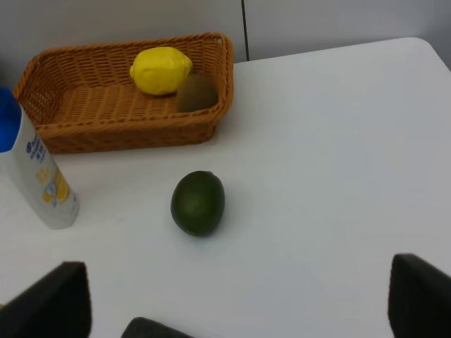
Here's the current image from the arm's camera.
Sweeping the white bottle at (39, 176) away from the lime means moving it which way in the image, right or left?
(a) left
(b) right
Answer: (a)
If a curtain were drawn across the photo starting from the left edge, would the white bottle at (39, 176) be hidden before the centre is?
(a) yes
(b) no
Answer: (a)
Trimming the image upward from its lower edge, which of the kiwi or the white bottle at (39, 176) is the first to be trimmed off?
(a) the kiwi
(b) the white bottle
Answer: (b)
